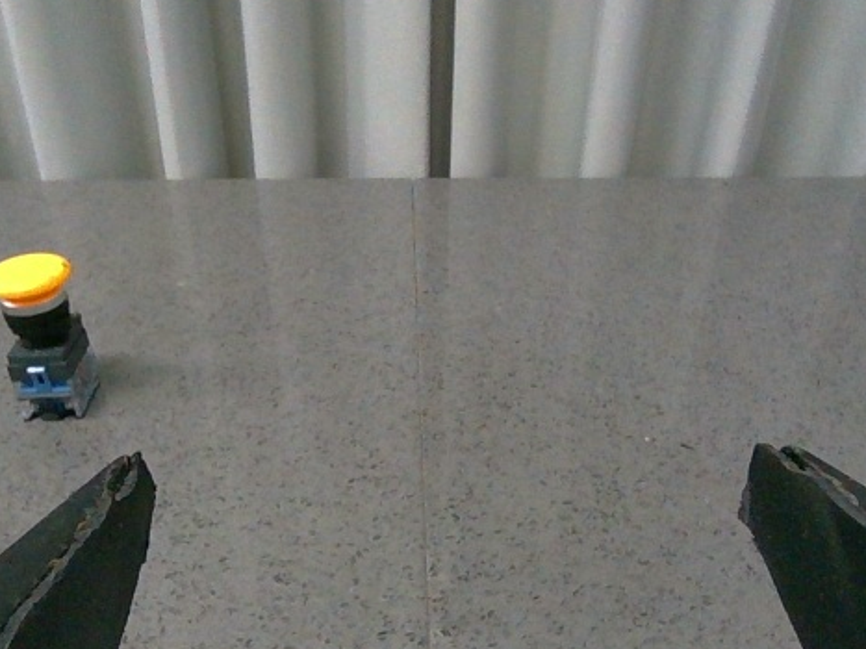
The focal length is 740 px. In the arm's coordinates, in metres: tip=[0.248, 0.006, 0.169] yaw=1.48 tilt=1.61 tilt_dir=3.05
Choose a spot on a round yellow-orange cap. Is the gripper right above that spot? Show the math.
Round yellow-orange cap: at (30, 279)
Going straight down, the gripper lands: below the picture
Offset right in the picture ~ -0.164 m
Offset up in the picture ~ 0.222 m
Picture right, in the arm's axes = (cos(yaw), sin(yaw)) = (cos(1.48), sin(1.48)) = (0.091, 0.996)
Picture up, in the arm's axes = (-sin(yaw), cos(yaw)) = (-0.996, 0.091)
Move = offset right * picture right + offset up * picture up = -0.164 * (0.091, 0.996) + 0.222 * (-0.996, 0.091) = (-0.236, -0.143) m
Goal = tip + move = (0.248, 0.006) + (-0.236, -0.143) = (0.012, -0.137) m
Length of the move = sqrt((-0.236)**2 + (-0.143)**2) = 0.276 m
Lined up (within 0.02 m)? 0.276 >= 0.02, so no
